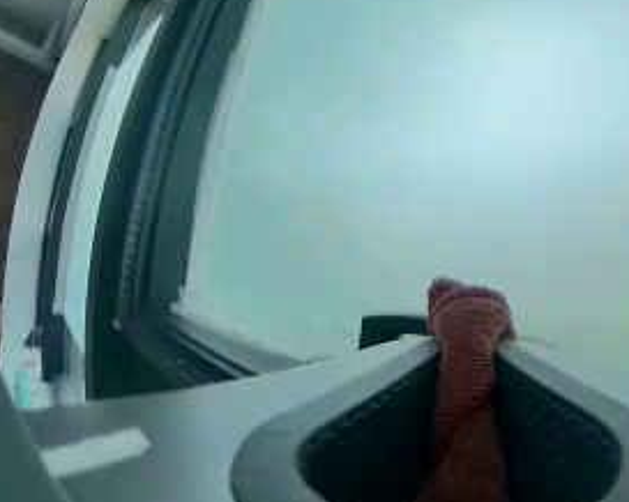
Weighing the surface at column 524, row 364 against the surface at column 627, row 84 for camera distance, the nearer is the surface at column 524, row 364.
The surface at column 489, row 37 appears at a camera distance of 209 mm.
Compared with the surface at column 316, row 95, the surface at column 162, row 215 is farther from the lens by 154 mm.
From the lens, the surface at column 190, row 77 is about 519 mm away.
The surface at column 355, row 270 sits 286 mm from the camera.
